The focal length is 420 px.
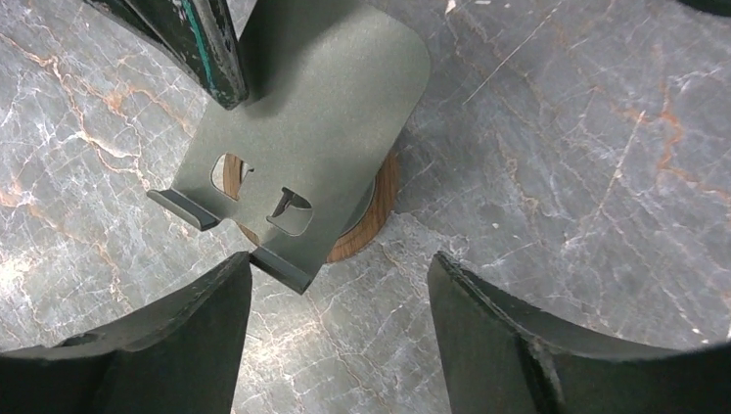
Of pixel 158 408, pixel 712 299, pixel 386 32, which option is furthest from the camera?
pixel 712 299

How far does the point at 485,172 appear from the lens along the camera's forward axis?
0.231m

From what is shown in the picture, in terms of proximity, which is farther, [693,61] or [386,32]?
[693,61]

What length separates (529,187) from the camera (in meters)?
0.230

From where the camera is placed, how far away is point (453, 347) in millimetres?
115

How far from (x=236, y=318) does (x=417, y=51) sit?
4.10 inches

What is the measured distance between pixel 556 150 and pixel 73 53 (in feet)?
0.920

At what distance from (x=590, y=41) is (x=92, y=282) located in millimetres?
308

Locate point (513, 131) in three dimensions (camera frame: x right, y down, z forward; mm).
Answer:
(79, -40, 231)

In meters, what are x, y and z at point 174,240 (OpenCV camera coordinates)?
(-0.109, 0.019, 0.235)

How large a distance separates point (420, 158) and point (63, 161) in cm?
20.7

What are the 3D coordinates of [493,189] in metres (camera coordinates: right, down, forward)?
(0.068, -0.009, 0.231)

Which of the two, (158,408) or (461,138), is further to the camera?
(461,138)

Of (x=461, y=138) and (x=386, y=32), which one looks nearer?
(x=386, y=32)

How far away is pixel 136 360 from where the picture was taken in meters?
0.064

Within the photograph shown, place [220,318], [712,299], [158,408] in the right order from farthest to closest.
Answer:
[712,299]
[220,318]
[158,408]

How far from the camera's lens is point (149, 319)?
0.084 m

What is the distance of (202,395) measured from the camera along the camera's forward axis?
93 mm

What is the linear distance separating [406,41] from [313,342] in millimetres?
162

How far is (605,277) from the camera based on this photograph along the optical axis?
0.227m

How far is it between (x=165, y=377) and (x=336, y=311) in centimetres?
16.0

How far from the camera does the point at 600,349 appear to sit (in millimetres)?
68

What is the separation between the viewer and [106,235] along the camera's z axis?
0.236m
